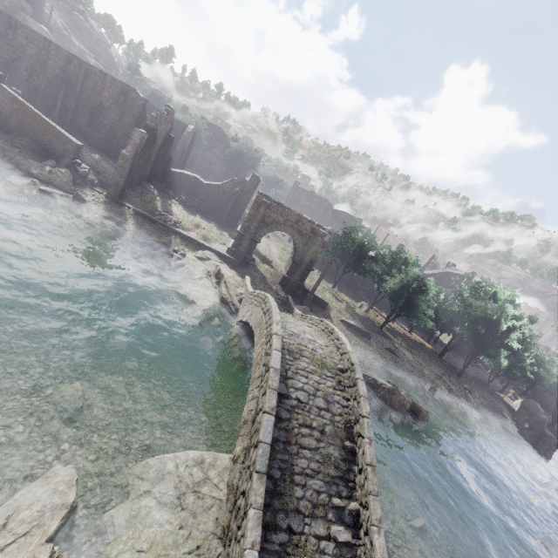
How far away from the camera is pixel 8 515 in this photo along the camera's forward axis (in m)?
5.72

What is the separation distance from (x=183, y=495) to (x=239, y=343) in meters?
9.17

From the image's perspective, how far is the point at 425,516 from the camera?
13.5 m

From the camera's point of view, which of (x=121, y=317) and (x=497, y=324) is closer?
(x=121, y=317)

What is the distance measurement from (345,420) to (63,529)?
809 cm

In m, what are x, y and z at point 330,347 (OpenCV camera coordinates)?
(2.46, 3.25, 13.23)

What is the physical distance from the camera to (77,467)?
7.58m

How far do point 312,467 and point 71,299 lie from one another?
13142 millimetres

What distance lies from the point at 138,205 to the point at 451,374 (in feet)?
132

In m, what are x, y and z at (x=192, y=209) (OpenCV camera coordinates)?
(-9.50, -7.59, 30.56)

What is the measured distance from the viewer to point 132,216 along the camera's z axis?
2198cm

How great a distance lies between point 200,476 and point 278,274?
2105cm

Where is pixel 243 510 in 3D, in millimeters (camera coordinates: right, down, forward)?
(-866, 5678, 6844)

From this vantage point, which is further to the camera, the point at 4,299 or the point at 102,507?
the point at 4,299

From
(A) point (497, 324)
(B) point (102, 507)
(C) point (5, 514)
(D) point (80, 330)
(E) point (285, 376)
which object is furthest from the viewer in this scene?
(A) point (497, 324)

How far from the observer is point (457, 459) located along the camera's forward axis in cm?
2105

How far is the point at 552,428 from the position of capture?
134 feet

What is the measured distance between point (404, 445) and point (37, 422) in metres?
19.5

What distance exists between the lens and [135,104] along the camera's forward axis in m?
28.8

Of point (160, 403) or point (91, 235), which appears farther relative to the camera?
point (91, 235)

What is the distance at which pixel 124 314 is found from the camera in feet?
47.8

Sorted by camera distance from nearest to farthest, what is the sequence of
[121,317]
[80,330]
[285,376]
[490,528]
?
[285,376] → [80,330] → [121,317] → [490,528]

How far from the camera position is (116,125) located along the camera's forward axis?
29.5m
